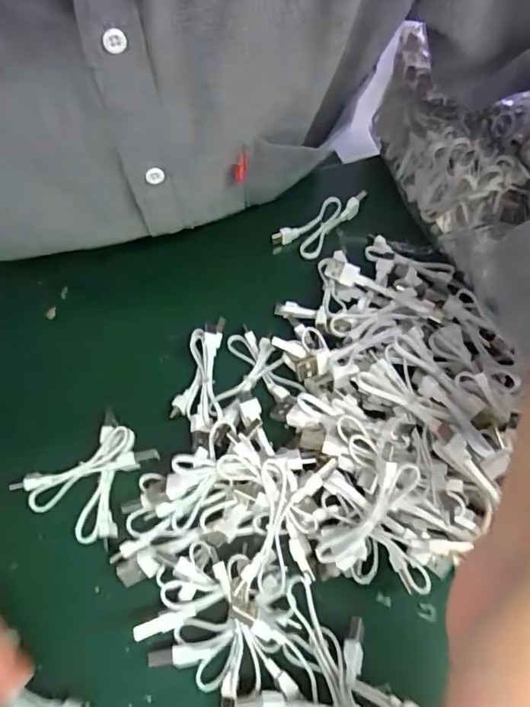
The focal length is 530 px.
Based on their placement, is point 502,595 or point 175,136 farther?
point 175,136

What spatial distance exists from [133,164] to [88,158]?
0.025 meters

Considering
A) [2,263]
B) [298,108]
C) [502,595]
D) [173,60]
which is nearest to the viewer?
[502,595]

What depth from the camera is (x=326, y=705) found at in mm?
237

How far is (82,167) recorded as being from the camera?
0.304 meters

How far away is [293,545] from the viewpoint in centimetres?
26.4

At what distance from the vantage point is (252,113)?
29.0 centimetres

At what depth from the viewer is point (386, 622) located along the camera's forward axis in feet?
0.902

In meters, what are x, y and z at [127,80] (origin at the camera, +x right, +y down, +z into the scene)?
(-0.070, -0.138, 0.266)

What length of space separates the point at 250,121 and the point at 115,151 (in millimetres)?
77

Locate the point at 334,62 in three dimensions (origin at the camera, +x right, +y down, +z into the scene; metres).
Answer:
(0.036, -0.151, 0.274)

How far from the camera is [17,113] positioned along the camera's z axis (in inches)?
10.97

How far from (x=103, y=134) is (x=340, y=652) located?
0.291 m

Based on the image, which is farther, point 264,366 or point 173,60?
point 264,366

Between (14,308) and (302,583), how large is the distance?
27.7 cm

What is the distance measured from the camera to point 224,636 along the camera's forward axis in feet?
0.840

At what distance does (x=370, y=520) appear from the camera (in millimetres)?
255

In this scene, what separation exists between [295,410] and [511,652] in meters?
0.169

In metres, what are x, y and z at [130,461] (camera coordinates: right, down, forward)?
(-0.076, 0.061, 0.297)

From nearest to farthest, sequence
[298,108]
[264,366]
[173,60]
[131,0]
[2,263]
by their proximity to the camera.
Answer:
1. [131,0]
2. [173,60]
3. [298,108]
4. [264,366]
5. [2,263]

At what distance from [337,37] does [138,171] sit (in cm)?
13.0

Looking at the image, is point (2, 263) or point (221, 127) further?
point (2, 263)

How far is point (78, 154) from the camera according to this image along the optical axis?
11.72 inches
